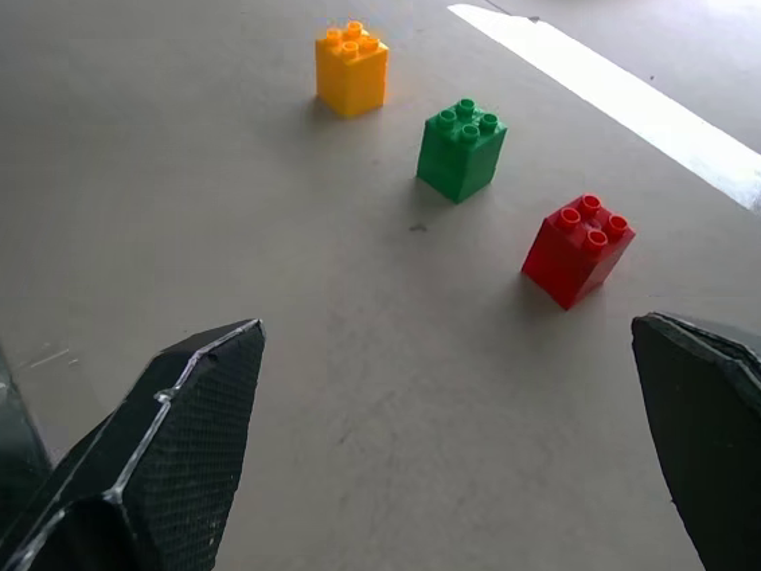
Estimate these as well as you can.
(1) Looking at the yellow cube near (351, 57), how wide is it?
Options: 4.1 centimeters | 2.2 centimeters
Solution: 4.1 centimeters
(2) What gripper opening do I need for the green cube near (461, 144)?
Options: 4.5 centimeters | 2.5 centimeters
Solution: 4.5 centimeters
